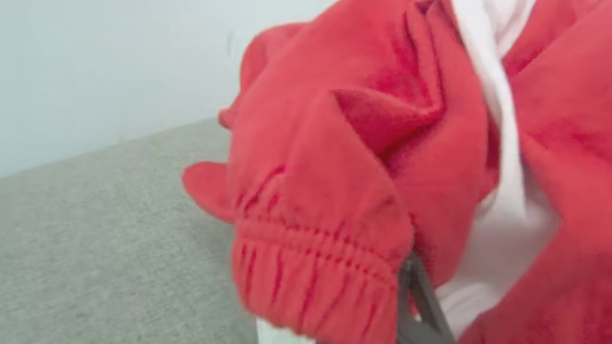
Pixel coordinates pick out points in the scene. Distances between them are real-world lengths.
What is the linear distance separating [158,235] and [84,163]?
0.10m

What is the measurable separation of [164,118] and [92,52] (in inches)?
3.24

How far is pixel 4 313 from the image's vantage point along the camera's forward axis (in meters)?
0.18

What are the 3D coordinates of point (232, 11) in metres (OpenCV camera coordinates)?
(-0.067, -0.150, 0.480)

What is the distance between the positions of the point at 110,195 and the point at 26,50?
23.2cm

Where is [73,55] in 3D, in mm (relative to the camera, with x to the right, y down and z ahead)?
(-193, -95, 437)

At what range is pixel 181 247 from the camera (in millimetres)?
209

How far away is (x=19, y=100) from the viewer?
0.43m

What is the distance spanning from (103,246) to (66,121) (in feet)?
0.91

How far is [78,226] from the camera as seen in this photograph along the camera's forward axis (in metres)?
0.23

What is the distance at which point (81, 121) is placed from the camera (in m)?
0.46

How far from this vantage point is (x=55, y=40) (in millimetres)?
427

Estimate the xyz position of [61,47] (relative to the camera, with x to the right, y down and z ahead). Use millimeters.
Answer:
(-199, -100, 431)

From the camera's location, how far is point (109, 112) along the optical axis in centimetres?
46.7

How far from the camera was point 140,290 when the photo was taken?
18.9 centimetres

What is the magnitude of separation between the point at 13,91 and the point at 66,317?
1.024 feet

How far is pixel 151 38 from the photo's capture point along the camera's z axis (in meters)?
0.46
